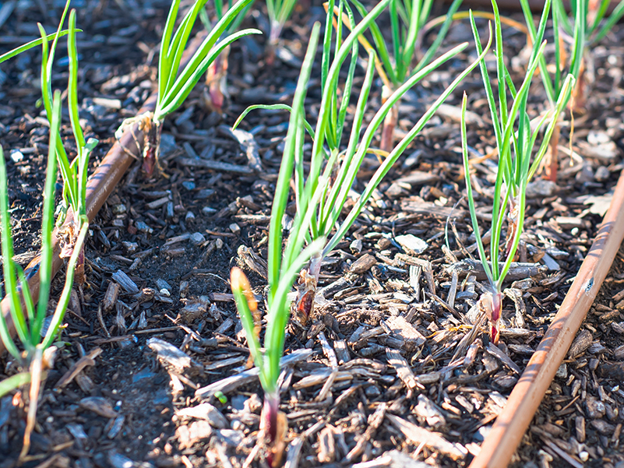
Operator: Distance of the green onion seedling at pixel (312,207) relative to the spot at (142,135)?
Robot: 155 mm
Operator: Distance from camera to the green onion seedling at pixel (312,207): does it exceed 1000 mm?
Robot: no
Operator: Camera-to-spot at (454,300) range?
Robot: 540 mm
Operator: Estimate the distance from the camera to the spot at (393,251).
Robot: 562 mm
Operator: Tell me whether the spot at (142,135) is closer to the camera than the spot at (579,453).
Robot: no
